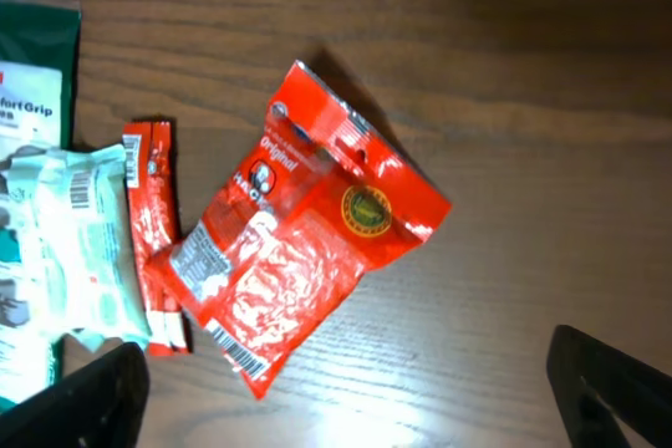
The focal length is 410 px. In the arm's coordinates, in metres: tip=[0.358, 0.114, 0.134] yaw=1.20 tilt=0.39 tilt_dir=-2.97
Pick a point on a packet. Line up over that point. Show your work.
Packet: pixel (65, 184)
Where the gripper would land: (384, 267)
Gap right in the picture: about -0.197 m
Gap up in the picture: about 0.041 m
Picture right, in the arm's axes = (cos(yaw), sin(yaw)) = (cos(1.20), sin(1.20)) = (0.362, 0.932)
Picture up, in the arm's axes = (-sin(yaw), cos(yaw)) = (-0.932, 0.362)
Move = gap right * picture right + gap up * picture up = -0.197 * (0.362, 0.932) + 0.041 * (-0.932, 0.362) = (-0.110, -0.169) m
Goal = tip + move = (0.358, 0.114) + (-0.110, -0.169) = (0.248, -0.055) m
Length of the move = sqrt((-0.110)^2 + (-0.169)^2) = 0.202 m
Lined up before moving (within 0.02 m)? 0.202 >= 0.02, so no
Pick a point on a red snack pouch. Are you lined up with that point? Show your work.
Red snack pouch: pixel (322, 207)
Where the gripper would land: (384, 267)
Gap right in the picture: about -0.030 m
Gap up in the picture: about 0.031 m
Picture right, in the arm's axes = (cos(yaw), sin(yaw)) = (cos(1.20), sin(1.20)) = (0.362, 0.932)
Picture up, in the arm's axes = (-sin(yaw), cos(yaw)) = (-0.932, 0.362)
Move = gap right * picture right + gap up * picture up = -0.030 * (0.362, 0.932) + 0.031 * (-0.932, 0.362) = (-0.040, -0.017) m
Goal = tip + move = (0.358, 0.114) + (-0.040, -0.017) = (0.318, 0.097) m
Length of the move = sqrt((-0.040)^2 + (-0.017)^2) = 0.043 m
Lined up (within 0.02 m)? 0.043 >= 0.02, so no
